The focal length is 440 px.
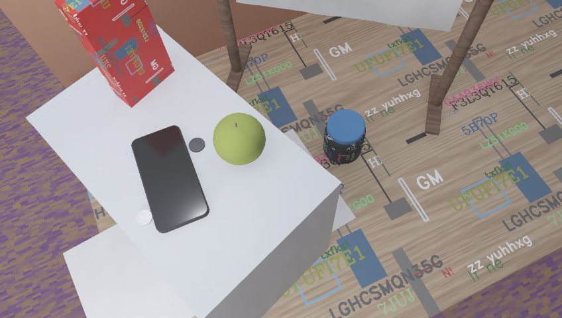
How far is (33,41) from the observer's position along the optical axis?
3.473ft

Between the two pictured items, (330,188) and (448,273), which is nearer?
(330,188)

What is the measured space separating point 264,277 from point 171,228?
148mm

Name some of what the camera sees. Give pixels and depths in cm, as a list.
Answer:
- coin (196, 144): 61.8 cm
- box (120, 44): 56.3 cm
- jar (344, 136): 87.6 cm
- phone (169, 179): 58.9 cm

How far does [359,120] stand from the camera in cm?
89.0

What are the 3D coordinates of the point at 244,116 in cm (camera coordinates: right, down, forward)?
(-4.7, -5.5, 56.8)

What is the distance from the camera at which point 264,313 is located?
82.3 cm

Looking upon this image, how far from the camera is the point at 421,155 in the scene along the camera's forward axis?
0.963 metres

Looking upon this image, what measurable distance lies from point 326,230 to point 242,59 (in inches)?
20.92

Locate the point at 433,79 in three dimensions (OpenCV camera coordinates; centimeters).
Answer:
(35.6, -18.7, 103.5)

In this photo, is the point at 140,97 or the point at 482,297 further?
the point at 482,297

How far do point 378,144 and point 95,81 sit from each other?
0.590m

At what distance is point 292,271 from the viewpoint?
756 millimetres

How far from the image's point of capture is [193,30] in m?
1.252

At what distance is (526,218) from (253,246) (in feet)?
2.057

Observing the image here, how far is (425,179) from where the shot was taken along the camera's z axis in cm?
93.7

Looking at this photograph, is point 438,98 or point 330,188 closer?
point 330,188

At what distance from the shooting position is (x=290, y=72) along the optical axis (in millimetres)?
1077
